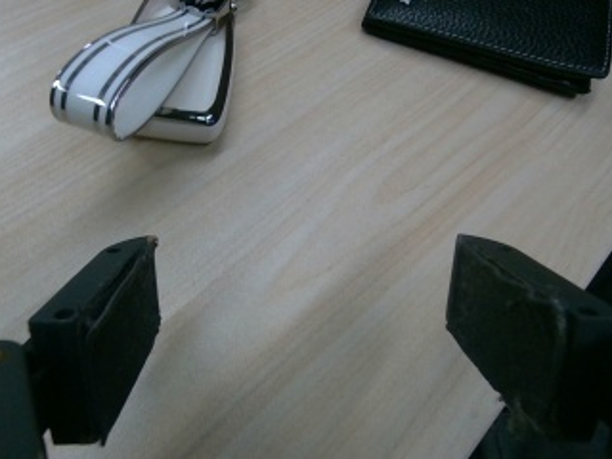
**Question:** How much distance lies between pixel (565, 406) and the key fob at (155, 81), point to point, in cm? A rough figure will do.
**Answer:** 12 centimeters.

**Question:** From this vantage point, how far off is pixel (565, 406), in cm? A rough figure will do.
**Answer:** 7 centimeters.

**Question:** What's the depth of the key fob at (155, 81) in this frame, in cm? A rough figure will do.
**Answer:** 12 centimeters.

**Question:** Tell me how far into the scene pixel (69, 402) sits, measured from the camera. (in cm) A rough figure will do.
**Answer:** 6 centimeters.

